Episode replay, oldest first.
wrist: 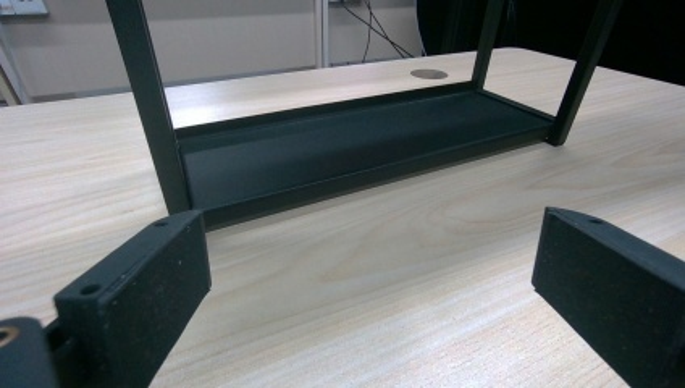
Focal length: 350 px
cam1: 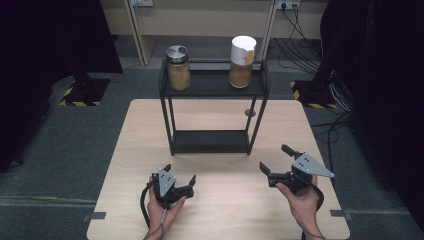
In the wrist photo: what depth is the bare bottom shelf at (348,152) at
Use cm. Maybe 20.9cm.
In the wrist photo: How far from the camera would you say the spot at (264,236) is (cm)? 15.8cm.
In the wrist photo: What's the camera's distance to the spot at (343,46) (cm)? The camera is 146.2cm from the spot at (343,46).
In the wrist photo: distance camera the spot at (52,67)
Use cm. The depth is 118.1cm.
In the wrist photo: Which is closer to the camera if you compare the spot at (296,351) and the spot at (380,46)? The spot at (296,351) is nearer.
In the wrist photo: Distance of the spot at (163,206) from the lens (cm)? I'd say 18.1cm.
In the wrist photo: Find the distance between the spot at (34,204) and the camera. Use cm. Its depth is about 18.1cm.
